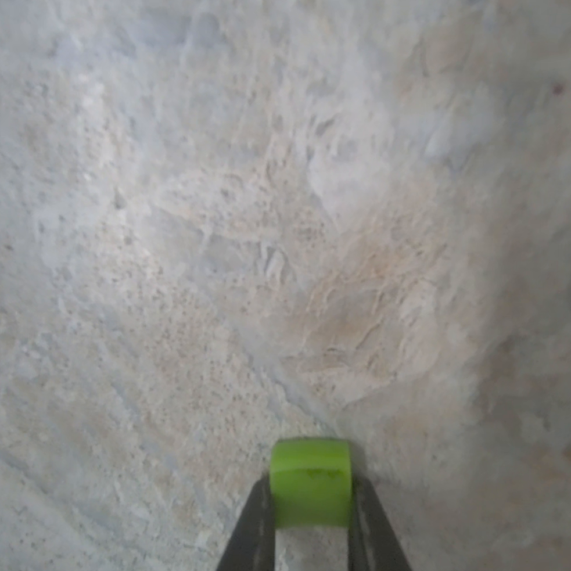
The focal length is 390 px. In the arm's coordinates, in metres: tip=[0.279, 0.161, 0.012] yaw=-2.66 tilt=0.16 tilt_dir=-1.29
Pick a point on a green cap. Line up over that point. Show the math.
Green cap: at (312, 467)
Going straight down, the gripper lands at: (312, 495)
Error right in the picture ≈ 0.000 m
Error up in the picture ≈ 0.013 m
Picture right, in the arm's axes = (cos(yaw), sin(yaw)) = (cos(-2.66), sin(-2.66)) = (-0.886, -0.463)
Picture up, in the arm's axes = (-sin(yaw), cos(yaw)) = (0.463, -0.886)
Move = error right × picture right + error up × picture up = 0.000 × (-0.886, -0.463) + 0.013 × (0.463, -0.886) = (0.006, -0.012) m
Goal = tip + move = (0.279, 0.161) + (0.006, -0.012) = (0.285, 0.149) m
Length of the move = √(0.006² + (-0.012)²) = 0.013 m
Lined up before the move (within 0.02 m)? 0.013 < 0.02, so yes
